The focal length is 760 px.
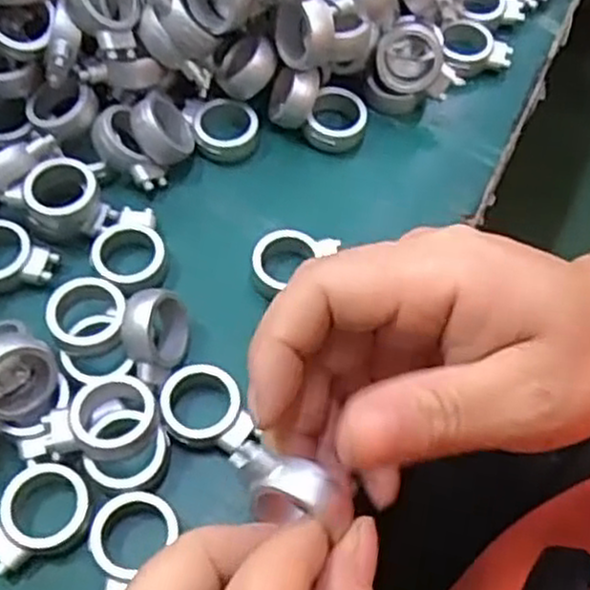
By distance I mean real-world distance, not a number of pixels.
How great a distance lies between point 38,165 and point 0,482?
4.37 inches

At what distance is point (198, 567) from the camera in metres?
0.171

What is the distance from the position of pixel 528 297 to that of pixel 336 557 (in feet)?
0.265

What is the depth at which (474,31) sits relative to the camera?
0.339 m

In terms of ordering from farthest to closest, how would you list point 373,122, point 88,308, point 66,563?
point 373,122
point 88,308
point 66,563

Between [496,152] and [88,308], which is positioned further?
[496,152]

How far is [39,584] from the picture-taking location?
223 millimetres

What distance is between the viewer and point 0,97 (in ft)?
0.957

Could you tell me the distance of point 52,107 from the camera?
0.978 feet

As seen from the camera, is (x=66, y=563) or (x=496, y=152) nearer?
(x=66, y=563)

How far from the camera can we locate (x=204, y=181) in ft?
0.987

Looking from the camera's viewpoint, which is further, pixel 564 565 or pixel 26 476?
pixel 564 565

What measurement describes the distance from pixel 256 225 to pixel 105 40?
0.086 metres

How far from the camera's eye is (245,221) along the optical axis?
293 millimetres

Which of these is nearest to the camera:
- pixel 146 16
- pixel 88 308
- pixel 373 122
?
pixel 88 308

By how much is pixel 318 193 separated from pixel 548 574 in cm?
16.7

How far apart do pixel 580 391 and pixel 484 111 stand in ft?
0.541

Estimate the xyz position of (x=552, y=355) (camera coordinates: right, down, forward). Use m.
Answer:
(0.066, 0.015, 0.194)

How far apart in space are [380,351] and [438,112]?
14.7 centimetres

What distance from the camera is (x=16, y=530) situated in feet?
0.720

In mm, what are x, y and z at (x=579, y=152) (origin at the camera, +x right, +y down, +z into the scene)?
(602, -301, 1620)

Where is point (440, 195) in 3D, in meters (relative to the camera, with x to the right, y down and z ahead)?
(0.058, -0.040, 0.306)

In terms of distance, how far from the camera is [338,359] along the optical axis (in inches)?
8.37
